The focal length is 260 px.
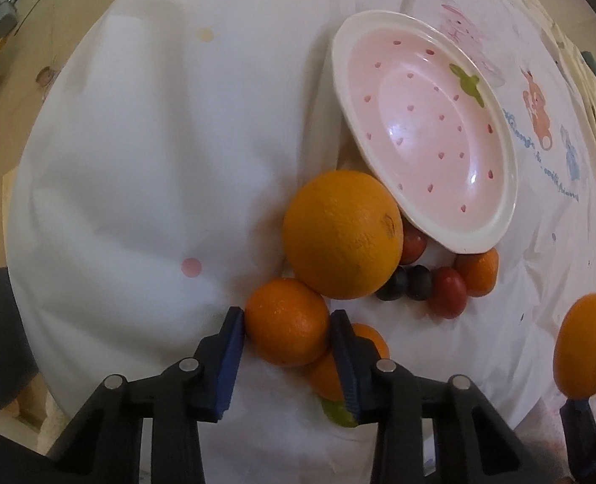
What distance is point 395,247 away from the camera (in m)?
0.111

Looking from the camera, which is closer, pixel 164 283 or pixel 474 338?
pixel 164 283

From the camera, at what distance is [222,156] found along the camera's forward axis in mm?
117

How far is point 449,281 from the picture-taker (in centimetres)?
15.3

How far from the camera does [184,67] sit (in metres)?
0.101

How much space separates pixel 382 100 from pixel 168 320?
0.190m

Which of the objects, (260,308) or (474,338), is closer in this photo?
(260,308)

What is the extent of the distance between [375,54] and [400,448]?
0.728 feet

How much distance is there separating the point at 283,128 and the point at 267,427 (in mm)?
167

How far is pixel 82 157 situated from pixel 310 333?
0.140m

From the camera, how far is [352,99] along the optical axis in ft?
0.470

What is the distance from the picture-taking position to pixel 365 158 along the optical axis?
121 mm

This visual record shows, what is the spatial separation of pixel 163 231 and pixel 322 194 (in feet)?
0.249

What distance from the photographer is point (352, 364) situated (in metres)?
0.080

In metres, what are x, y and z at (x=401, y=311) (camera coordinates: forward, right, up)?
(0.159, 0.069, -0.046)

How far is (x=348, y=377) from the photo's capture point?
0.256 feet

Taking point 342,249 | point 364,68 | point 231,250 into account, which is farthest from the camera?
point 364,68

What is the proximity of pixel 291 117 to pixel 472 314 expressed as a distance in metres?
0.199

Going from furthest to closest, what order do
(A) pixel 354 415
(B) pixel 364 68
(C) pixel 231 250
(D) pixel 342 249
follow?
(B) pixel 364 68 > (C) pixel 231 250 > (D) pixel 342 249 > (A) pixel 354 415

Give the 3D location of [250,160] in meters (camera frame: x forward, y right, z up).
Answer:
(0.123, -0.023, 0.041)

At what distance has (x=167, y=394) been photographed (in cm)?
5.9

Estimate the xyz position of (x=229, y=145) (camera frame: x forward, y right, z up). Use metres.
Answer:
(0.118, -0.033, 0.047)

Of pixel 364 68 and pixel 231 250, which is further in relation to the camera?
pixel 364 68
